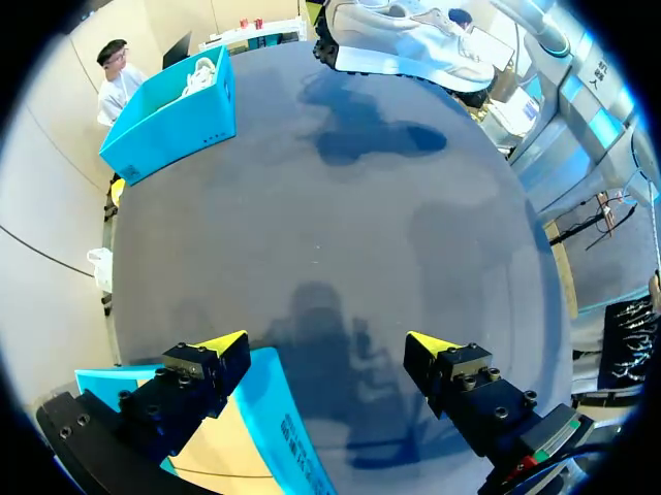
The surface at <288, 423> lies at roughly 185 millimetres from the camera.
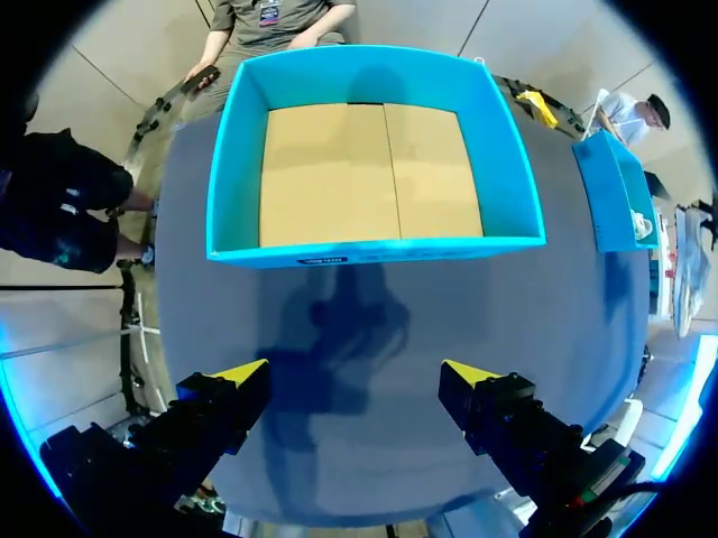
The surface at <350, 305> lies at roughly 344 millimetres from the camera.
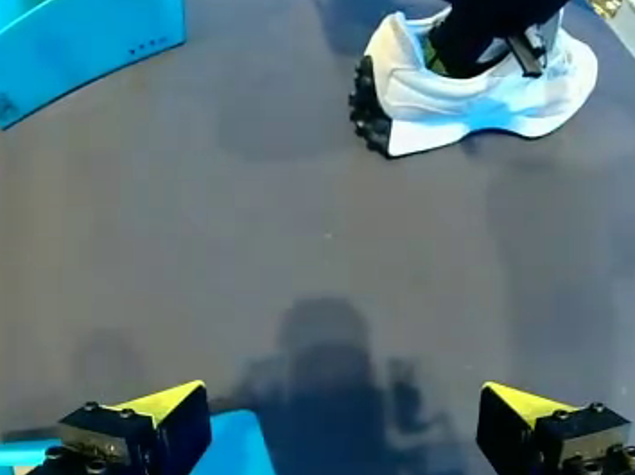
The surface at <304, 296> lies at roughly 297 millimetres from the camera.
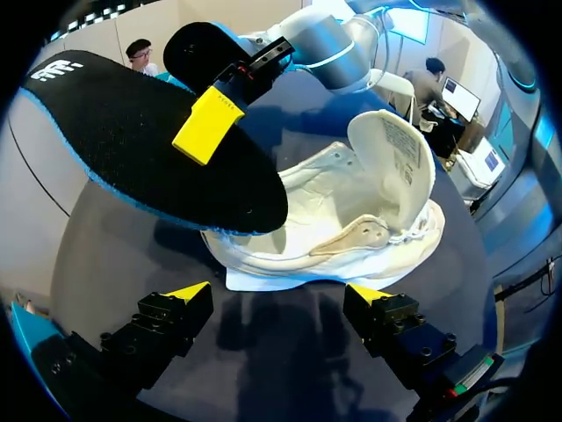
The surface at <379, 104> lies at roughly 483 millimetres from the camera.
